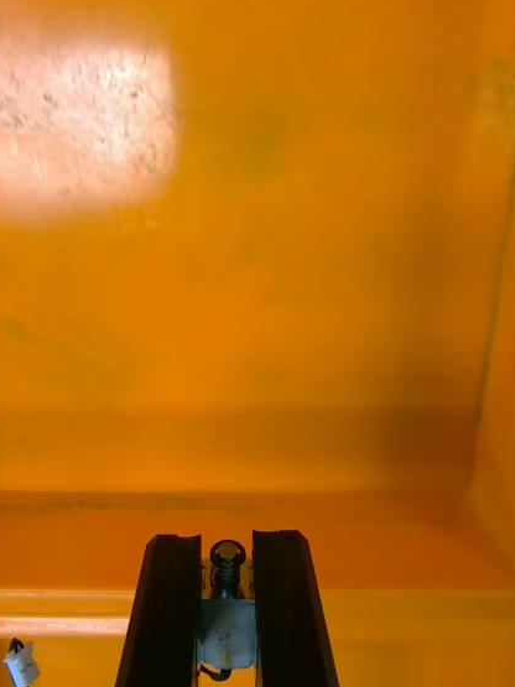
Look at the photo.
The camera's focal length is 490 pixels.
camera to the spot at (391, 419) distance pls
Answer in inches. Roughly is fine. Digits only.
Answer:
11
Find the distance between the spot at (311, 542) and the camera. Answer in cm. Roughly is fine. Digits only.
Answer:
25
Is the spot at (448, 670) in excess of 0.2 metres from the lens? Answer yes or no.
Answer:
Yes
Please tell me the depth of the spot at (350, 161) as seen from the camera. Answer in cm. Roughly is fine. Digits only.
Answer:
23
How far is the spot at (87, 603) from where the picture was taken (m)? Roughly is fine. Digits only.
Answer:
0.22
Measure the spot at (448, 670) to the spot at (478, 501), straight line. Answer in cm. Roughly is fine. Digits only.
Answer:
14
